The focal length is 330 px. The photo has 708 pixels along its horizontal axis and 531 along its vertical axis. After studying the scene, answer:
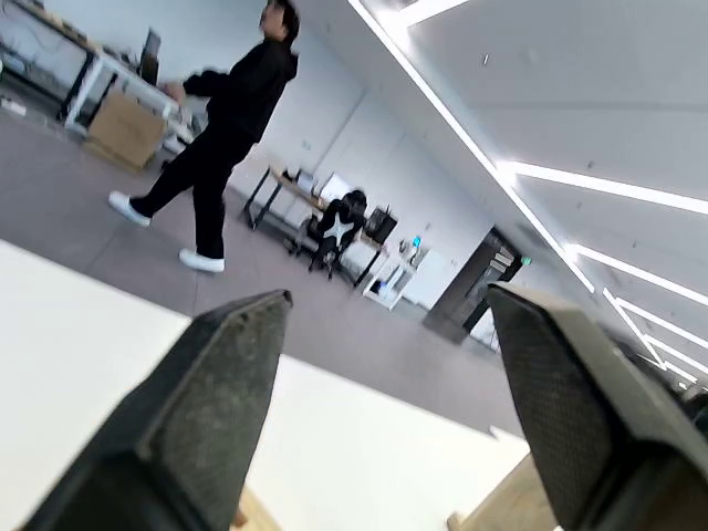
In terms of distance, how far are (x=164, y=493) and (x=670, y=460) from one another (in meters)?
0.07

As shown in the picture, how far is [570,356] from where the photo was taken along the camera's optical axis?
0.06 m

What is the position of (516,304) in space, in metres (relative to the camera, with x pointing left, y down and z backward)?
(-0.034, 0.005, -0.079)

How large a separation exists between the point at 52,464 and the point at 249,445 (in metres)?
0.26

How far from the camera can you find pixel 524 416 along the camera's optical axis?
74 millimetres

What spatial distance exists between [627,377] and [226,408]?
0.07 meters

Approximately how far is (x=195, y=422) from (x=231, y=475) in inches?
0.74

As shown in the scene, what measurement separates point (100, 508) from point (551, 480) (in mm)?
75

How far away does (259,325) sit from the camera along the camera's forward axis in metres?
0.08

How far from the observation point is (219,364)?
2.48 inches

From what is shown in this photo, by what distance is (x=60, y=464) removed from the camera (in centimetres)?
22.9

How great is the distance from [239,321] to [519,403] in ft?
0.21

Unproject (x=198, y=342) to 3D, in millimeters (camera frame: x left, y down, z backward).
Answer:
(32, 11, -63)

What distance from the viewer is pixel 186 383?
2.17 inches

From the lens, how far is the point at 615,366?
2.24 inches

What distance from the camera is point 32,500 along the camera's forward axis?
20.1 cm

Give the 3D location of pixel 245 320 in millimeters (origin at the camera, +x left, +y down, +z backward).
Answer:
(28, 8, -74)

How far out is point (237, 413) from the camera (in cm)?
6.9
